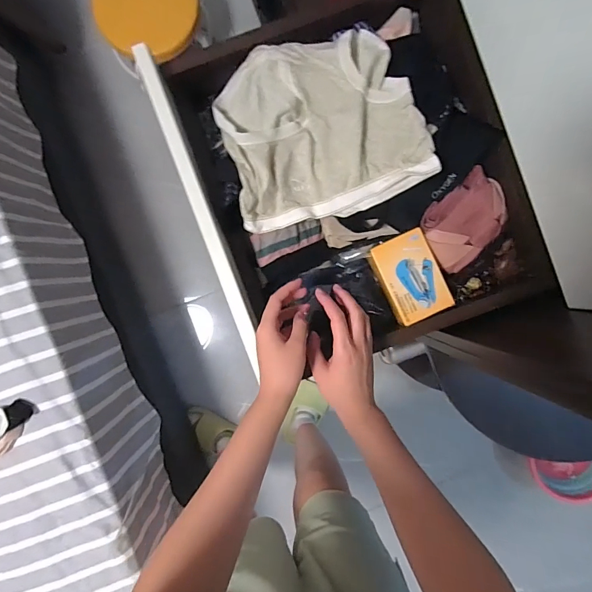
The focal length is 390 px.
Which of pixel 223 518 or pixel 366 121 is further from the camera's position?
pixel 366 121

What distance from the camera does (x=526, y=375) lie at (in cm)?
51.4

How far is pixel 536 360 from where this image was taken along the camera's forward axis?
498 millimetres

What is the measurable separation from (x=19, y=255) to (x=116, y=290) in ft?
1.26

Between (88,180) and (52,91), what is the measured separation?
23.8 centimetres

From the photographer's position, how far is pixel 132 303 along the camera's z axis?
1.11m

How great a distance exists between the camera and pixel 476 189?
521 mm

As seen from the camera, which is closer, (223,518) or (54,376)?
(223,518)

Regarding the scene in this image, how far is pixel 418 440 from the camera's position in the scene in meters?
1.18

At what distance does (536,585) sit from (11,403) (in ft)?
5.54

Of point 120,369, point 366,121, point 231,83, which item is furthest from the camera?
point 120,369

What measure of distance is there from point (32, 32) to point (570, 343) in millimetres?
1424

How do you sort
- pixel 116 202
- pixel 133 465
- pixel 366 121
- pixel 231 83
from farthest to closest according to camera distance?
1. pixel 116 202
2. pixel 133 465
3. pixel 231 83
4. pixel 366 121

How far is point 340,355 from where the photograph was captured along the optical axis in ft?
1.40

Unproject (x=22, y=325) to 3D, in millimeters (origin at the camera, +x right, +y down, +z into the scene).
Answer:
(-499, 54, 703)

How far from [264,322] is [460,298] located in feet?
1.00

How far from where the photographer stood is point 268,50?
50.4 cm

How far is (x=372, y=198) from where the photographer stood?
0.48 m

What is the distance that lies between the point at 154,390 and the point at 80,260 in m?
0.41

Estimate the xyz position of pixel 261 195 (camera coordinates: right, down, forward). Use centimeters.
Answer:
(-4.4, -13.0, 49.8)

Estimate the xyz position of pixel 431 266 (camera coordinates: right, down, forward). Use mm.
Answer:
(179, -39, 508)

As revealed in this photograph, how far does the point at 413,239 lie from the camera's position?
19.98 inches

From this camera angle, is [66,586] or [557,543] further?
[557,543]
